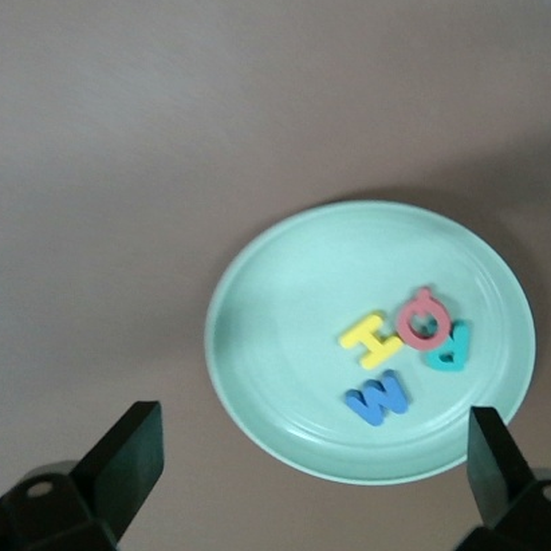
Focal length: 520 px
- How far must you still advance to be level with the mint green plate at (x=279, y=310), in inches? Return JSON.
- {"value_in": 6.8}
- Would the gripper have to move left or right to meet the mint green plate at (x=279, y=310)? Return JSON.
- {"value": "left"}
